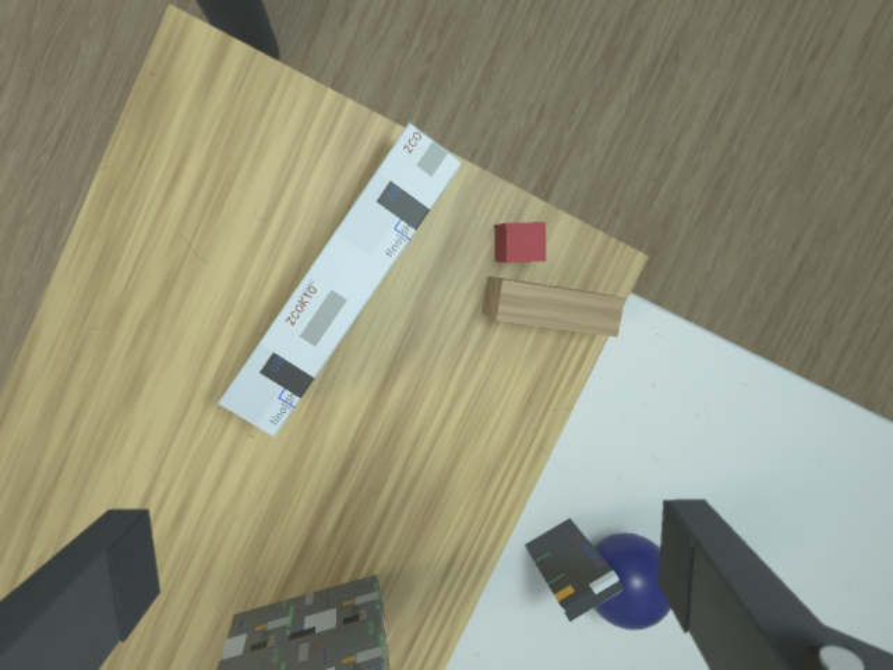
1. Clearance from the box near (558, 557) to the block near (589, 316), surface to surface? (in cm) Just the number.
12.5
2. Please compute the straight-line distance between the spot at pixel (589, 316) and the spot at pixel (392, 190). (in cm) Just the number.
13.2
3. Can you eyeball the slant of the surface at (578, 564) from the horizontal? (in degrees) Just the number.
90
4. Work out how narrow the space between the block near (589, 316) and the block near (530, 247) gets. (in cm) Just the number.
0.9
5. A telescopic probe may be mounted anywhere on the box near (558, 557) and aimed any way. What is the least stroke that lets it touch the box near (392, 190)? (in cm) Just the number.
17.8
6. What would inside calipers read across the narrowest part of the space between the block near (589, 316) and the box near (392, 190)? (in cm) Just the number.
5.6
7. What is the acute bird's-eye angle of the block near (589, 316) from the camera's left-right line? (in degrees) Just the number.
9
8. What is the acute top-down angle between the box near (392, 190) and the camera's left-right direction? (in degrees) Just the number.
55
